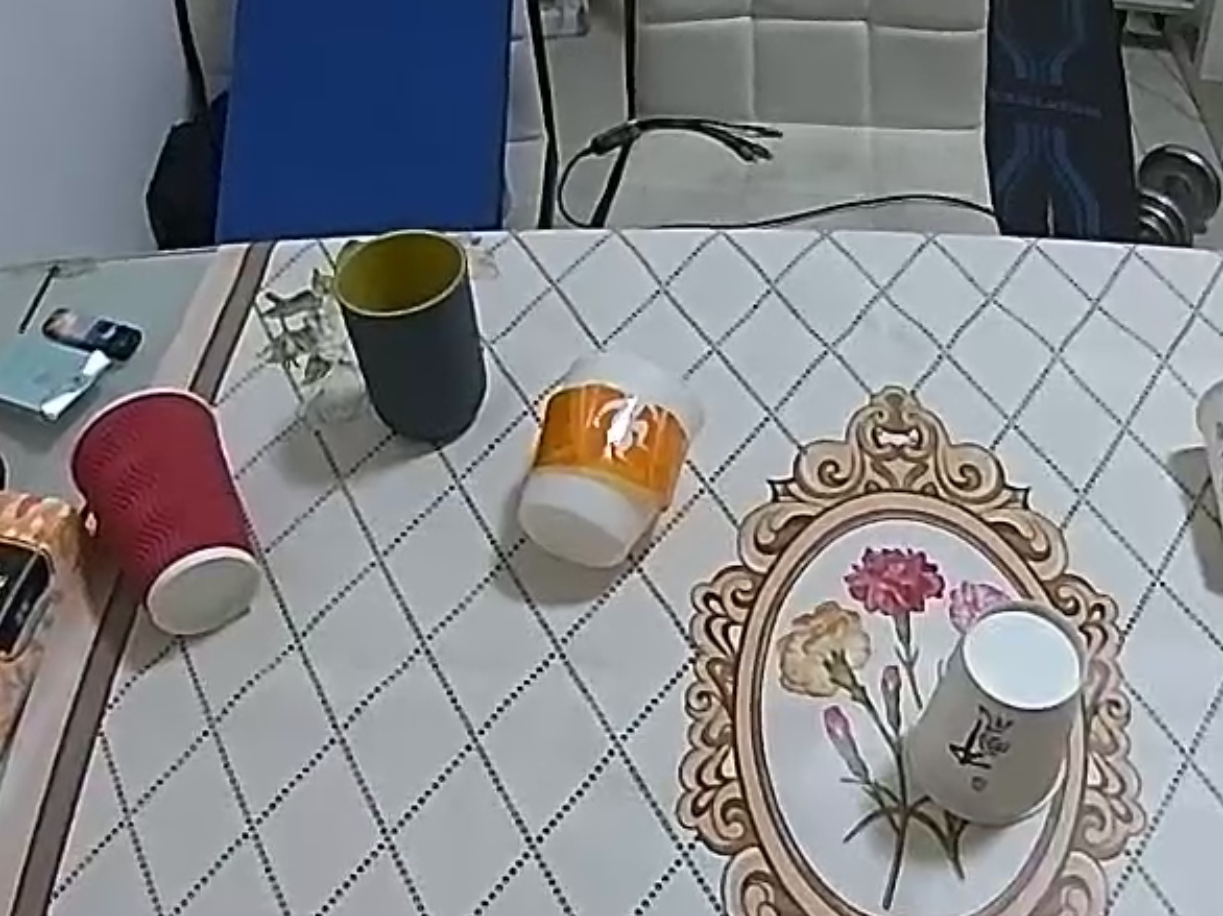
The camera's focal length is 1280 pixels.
**If this image loads line by line from the bottom up, which of the dark cup near column 416, row 336 or the red cup near column 165, row 508 appears on screen first?
A) the dark cup
B) the red cup**
B)

**Suppose the robot spins its wrist half a turn around the camera's viewing axis. Would the dark cup near column 416, row 336 then appear left or right of the orange cup near column 610, row 466?
A) left
B) right**
B)

**Measuring how far the orange cup near column 610, row 466 is from the red cup near column 165, row 508, with the tape's end hooked on the red cup near column 165, row 508, which way does the tape run across the photo: right or left?
A) right
B) left**
A)

**If the white cup near column 996, row 716 were slid sideways to the farther side edge of the photo, which edge would it reach, right or left?
A) right
B) left**
B)

**Which edge should a side-to-side scan start from, left or right, if the dark cup near column 416, row 336 is meant to come after the white cup near column 996, row 716?
A) left
B) right**
B)

**Which of the red cup near column 165, row 508 or the white cup near column 996, row 716 sits with a smaller gap to the image's upper border?
A) the white cup
B) the red cup**
B)

